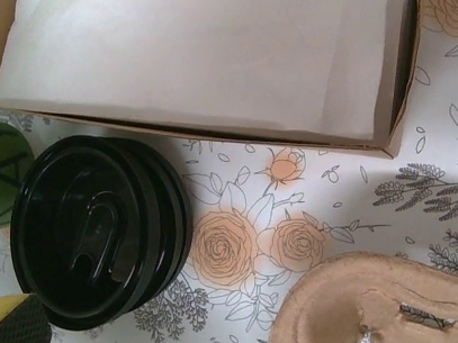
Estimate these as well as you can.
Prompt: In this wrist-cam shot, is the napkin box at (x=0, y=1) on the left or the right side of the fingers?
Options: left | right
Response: left

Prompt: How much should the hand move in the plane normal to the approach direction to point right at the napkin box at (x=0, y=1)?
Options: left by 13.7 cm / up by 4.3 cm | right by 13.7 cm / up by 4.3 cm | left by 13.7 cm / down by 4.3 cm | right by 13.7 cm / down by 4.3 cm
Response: left by 13.7 cm / up by 4.3 cm

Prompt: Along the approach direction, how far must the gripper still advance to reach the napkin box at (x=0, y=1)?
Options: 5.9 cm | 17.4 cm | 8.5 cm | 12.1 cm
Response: 17.4 cm

